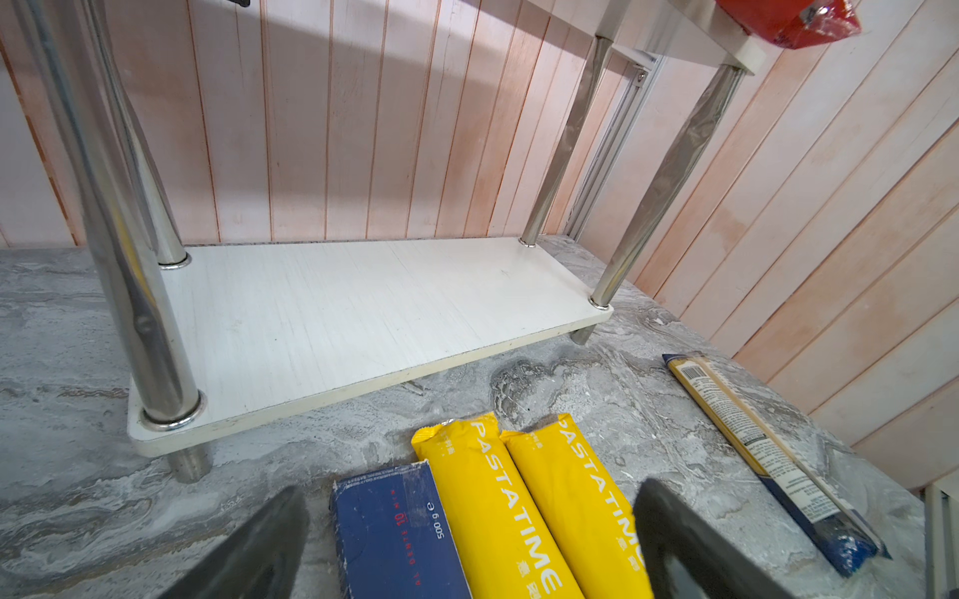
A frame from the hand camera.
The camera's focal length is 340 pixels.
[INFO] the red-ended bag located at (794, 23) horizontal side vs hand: Right.
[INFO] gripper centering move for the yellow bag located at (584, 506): 4 in to the right, then 7 in down.
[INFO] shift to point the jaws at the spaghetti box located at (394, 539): 2 in to the left, then 5 in down.
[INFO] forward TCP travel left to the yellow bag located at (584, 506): 5 in.
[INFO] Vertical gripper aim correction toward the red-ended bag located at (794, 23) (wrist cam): Up.
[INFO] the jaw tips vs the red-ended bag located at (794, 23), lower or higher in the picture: Lower.
